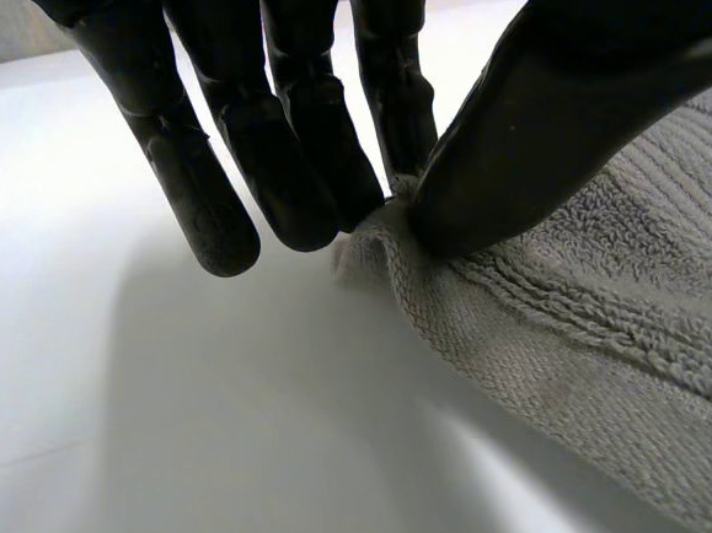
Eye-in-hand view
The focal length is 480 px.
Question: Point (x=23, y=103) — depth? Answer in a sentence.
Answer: Along the camera's viewing axis, point (x=23, y=103) is 35.9 cm out.

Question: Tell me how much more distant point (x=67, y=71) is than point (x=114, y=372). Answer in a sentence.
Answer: Behind point (x=114, y=372), at a greater camera distance, sits point (x=67, y=71), by 30.0 cm.

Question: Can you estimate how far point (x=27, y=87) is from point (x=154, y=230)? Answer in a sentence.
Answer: Between point (x=154, y=230) and point (x=27, y=87), the distance is 30.8 cm.

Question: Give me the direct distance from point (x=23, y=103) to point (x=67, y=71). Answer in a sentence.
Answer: The segment joining point (x=23, y=103) and point (x=67, y=71) has a length of 9.5 cm.

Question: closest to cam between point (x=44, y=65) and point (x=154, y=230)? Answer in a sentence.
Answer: Comparing point (x=44, y=65) and point (x=154, y=230), the smaller distance from the camera belongs to point (x=154, y=230).

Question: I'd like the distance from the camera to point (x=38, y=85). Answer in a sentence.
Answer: Seen from the camera, point (x=38, y=85) lies at a depth of 40.0 cm.

